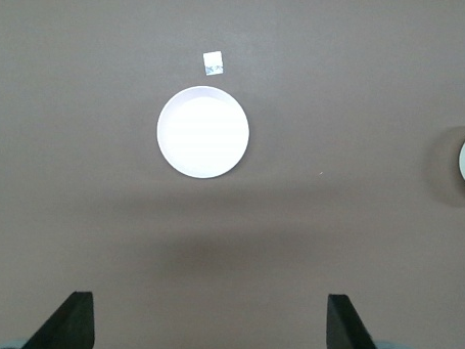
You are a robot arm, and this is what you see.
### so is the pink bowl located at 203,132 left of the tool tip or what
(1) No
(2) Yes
(2)

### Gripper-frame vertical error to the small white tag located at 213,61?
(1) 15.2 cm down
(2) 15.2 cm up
(2)

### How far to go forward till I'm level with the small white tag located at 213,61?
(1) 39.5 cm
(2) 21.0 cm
(1)

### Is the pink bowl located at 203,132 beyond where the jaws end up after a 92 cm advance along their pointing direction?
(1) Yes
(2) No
(2)

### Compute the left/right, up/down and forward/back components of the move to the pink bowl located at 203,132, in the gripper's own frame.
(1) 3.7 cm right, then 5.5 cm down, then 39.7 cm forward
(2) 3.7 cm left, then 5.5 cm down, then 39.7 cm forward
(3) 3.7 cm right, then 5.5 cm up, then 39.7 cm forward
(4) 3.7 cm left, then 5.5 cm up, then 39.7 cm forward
(4)

